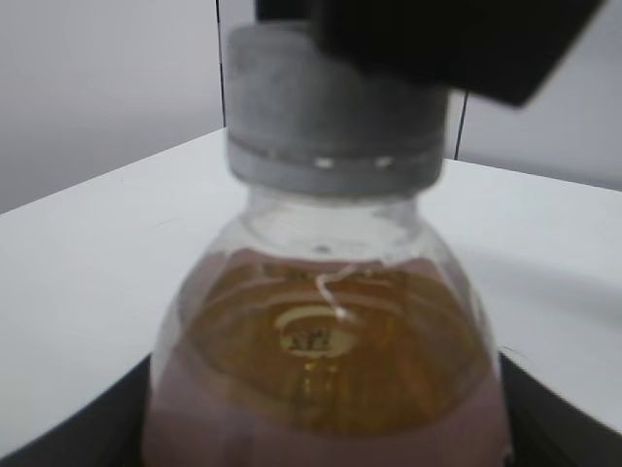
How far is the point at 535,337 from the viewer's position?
326mm

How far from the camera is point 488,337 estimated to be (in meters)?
0.31

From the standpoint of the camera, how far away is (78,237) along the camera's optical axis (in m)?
0.43

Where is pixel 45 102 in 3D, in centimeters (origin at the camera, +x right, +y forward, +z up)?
(-31.5, 57.1, 13.6)

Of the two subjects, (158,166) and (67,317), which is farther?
(158,166)

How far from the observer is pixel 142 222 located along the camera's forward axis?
1.499ft

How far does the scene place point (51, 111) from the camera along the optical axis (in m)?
0.58

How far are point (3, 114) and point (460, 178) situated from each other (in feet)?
1.72

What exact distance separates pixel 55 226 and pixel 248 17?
42.1cm

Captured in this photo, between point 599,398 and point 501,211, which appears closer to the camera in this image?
point 599,398

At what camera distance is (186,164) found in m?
0.59

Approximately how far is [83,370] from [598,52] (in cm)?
56.5

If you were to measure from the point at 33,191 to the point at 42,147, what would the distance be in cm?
5.5

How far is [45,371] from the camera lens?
0.947ft

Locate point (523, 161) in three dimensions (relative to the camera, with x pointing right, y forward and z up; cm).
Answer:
(26.5, 59.9, 7.0)

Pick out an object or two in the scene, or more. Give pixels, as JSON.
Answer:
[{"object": "cap", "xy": [330, 127]}]

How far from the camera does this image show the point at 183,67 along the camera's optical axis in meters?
0.72

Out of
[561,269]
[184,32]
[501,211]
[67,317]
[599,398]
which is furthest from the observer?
[184,32]
